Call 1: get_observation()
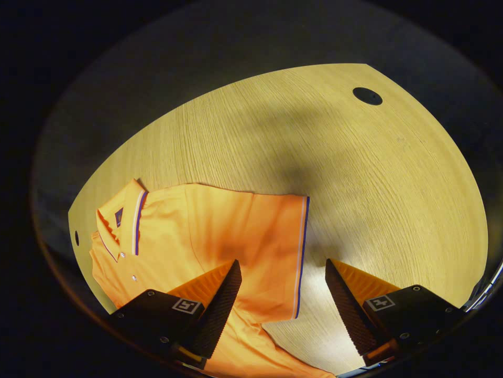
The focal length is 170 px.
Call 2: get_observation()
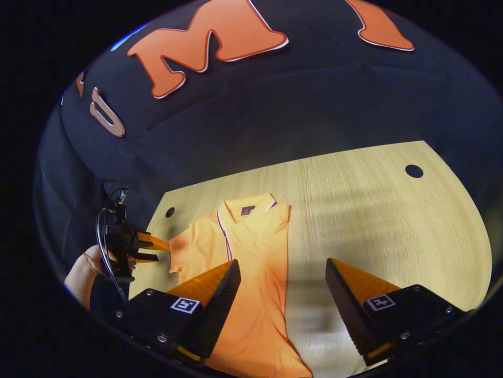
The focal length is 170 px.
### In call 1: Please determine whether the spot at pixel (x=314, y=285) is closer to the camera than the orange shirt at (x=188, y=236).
yes

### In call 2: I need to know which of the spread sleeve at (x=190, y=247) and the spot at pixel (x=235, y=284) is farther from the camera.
the spread sleeve at (x=190, y=247)

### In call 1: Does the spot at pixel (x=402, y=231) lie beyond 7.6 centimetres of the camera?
yes

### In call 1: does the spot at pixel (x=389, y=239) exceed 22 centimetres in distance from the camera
no

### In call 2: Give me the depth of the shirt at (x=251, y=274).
30.5 centimetres

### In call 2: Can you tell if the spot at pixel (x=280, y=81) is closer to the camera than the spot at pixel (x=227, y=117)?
yes

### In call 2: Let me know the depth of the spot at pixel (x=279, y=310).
22.5 centimetres

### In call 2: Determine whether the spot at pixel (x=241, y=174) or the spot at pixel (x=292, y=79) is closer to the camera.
the spot at pixel (x=292, y=79)

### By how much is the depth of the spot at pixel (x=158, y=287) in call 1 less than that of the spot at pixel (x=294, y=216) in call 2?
20.9 centimetres

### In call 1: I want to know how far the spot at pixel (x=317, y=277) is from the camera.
13.6 centimetres

